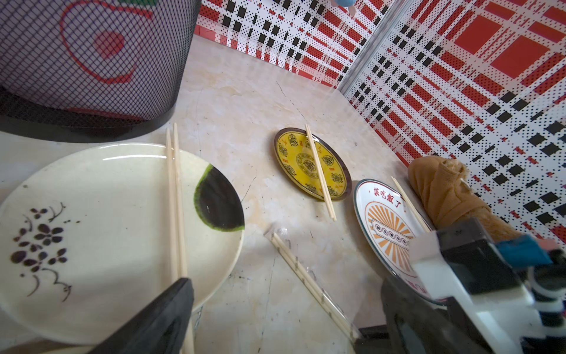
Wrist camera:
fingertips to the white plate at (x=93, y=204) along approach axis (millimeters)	63
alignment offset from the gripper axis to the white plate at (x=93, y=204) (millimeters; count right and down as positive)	(-147, -1)
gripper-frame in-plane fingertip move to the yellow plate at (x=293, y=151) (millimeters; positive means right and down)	(13, 34)
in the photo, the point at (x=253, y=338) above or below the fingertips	below
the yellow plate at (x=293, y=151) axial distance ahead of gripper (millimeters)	261
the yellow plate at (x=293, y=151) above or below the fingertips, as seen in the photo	above
